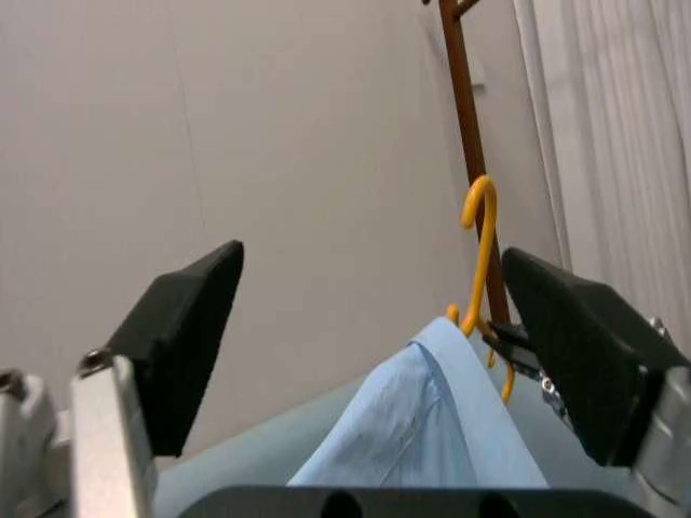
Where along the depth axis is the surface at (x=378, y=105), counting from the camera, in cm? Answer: 93.2 centimeters
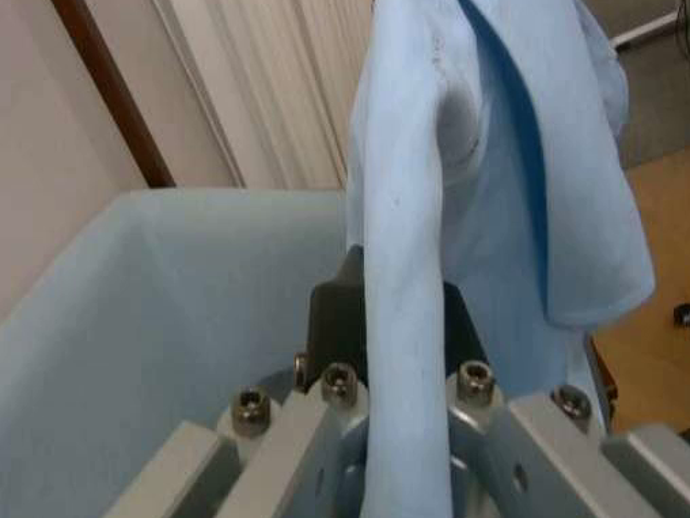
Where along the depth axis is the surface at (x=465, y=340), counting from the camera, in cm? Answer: 11.5 centimeters
